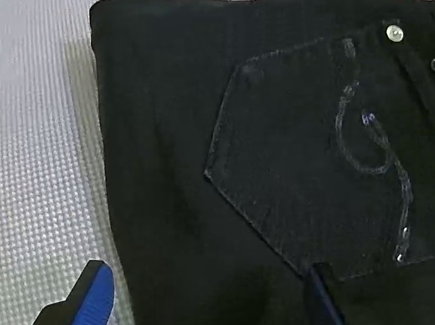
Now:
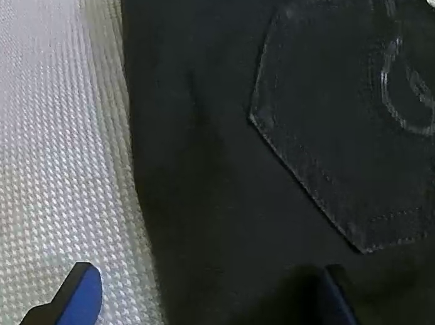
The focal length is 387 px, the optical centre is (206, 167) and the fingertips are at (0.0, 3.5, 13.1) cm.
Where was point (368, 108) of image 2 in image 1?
[322, 152]
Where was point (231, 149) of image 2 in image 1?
[192, 201]
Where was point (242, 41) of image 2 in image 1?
[204, 98]
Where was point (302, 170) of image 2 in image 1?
[256, 216]
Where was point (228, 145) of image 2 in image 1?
[188, 197]
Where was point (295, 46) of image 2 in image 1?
[252, 101]
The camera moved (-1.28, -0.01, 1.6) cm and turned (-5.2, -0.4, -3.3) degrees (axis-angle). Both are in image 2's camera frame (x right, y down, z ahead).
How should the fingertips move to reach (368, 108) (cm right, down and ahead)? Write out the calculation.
Match in image 1: (322, 152)
Lens distortion: too large to triangulate
Depth by eye ~ 14.2 cm
Right of the camera ~ 6.4 cm
Down from the camera ~ -2.3 cm
From the fingertips = (right, down, depth) - fingertips = (6.4, -2.3, 14.2) - (0.0, 3.5, 13.1) = (6.4, -5.8, 1.1) cm
Would closing now pinch that exact spot? no
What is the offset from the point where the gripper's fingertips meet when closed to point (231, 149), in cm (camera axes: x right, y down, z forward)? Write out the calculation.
Match in image 1: (192, 201)
Lens distortion: small
Without the rotation = (192, 201) rotated by (5.2, 0.4, 3.3) degrees = (194, 165)
Parallax in x = 194 - 231 = -37 px
Pixels from centre = 194 - 206 = -12 px
Depth = (focal length * move right - pixels from centre * move ahead) / parallax = (387 * (-1.28) - (-12) * 1.6) / (-37) = (-495.36 - (-19.2)) / (-37) = -476.16 / (-37) = 12.9 cm
Right of the camera = (x - centre x) * depth / focal length = (231 - 206) * 12.9 / 387 = 0.8 cm
Down from the camera = (y - centre y) * depth / focal length = (149 - 167) * 12.9 / 387 = -0.6 cm
From the fingertips = (right, down, depth) - fingertips = (0.8, -0.6, 12.9) - (0.0, 3.5, 13.1) = (0.8, -4.1, -0.2) cm
Would closing now pinch that exact spot? no
